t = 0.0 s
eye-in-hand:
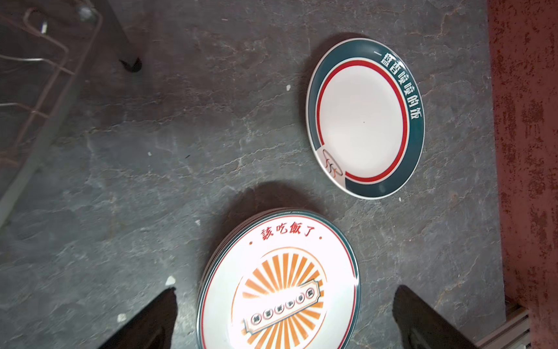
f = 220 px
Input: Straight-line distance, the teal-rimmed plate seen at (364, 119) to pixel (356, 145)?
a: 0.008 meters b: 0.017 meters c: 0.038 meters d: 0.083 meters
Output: c
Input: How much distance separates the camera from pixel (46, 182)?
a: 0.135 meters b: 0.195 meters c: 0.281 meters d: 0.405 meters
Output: b
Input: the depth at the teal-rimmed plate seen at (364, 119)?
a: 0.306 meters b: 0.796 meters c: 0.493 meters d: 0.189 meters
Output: a
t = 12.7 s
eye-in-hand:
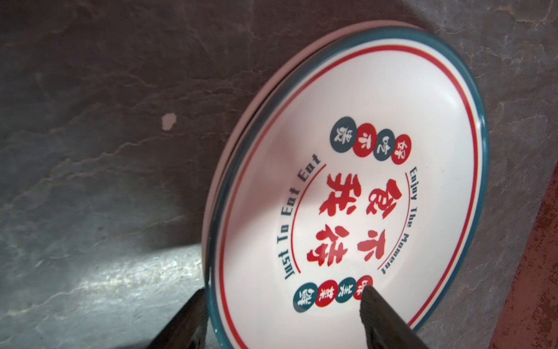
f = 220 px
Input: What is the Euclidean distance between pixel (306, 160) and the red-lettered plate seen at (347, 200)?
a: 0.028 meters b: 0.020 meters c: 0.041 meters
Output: c
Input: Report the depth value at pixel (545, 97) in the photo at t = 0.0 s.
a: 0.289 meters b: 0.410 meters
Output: b
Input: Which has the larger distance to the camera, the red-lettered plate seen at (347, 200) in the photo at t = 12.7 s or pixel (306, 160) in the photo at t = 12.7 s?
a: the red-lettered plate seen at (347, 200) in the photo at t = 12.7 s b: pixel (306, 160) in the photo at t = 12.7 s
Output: a
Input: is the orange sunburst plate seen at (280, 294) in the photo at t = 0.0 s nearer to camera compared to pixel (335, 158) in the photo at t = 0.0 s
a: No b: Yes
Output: b
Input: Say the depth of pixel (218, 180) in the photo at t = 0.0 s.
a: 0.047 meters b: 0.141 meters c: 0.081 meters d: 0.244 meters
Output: d
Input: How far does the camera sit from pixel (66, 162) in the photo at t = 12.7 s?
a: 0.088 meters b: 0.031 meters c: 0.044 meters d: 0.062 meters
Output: a
